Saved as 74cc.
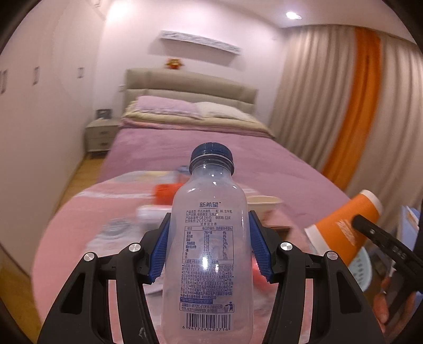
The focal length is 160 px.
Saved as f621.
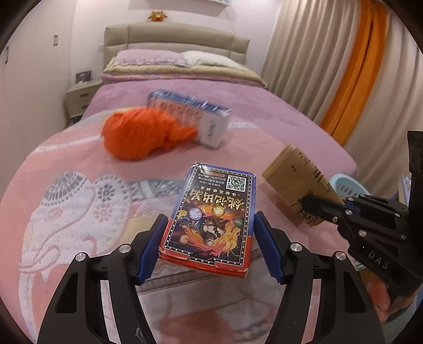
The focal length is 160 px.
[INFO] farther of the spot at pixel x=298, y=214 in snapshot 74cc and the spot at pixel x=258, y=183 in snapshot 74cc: the spot at pixel x=258, y=183 in snapshot 74cc
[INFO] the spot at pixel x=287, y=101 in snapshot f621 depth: 195.7 centimeters
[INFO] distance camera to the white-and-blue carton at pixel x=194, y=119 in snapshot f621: 22.4 centimeters
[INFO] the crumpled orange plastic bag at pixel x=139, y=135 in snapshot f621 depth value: 17.6 centimeters
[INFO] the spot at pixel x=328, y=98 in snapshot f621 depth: 137.8 centimeters
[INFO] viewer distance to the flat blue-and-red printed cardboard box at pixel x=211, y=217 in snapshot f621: 11.2 centimeters
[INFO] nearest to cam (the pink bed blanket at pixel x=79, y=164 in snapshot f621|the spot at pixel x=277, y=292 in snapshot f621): the spot at pixel x=277, y=292 in snapshot f621
